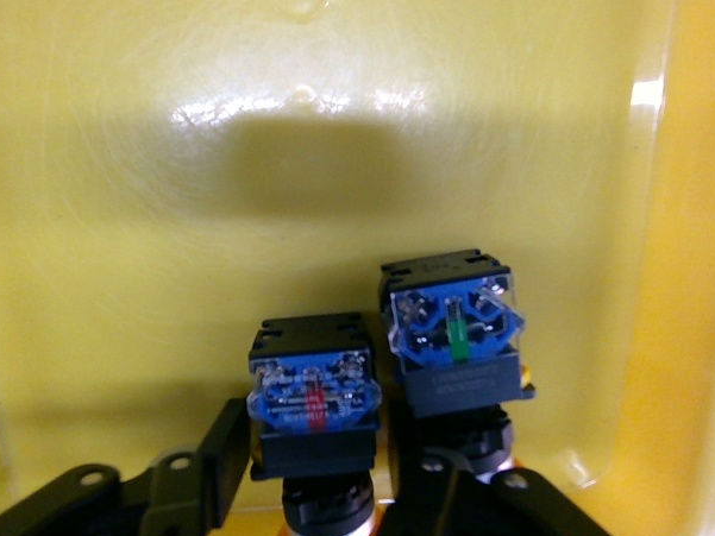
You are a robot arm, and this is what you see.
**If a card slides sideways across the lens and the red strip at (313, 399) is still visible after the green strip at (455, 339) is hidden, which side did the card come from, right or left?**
Right

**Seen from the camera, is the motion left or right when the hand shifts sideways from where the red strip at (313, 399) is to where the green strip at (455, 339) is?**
Right

